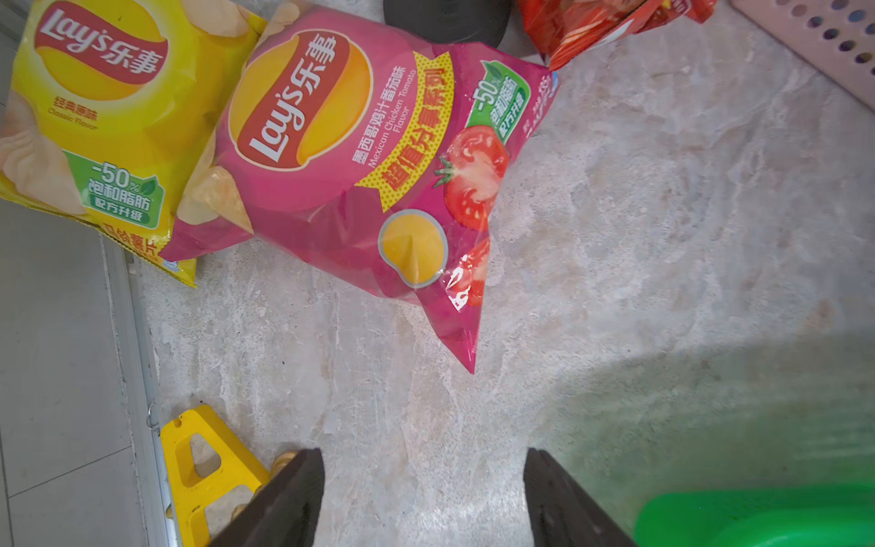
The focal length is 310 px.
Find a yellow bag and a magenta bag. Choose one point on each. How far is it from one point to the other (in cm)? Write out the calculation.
Yellow bag: at (94, 108), depth ≈ 20.2 cm
Magenta bag: at (340, 156), depth ≈ 16.4 cm
Offset across the image ≈ 18.0 cm
Depth offset = 20.2 - 16.4 = 3.8 cm
Total distance = √(offset across the image² + depth offset²) = √(18.0² + 3.8²) = 18.4 cm
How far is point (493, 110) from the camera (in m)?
0.172
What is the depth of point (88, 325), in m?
0.258
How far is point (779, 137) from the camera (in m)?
0.254
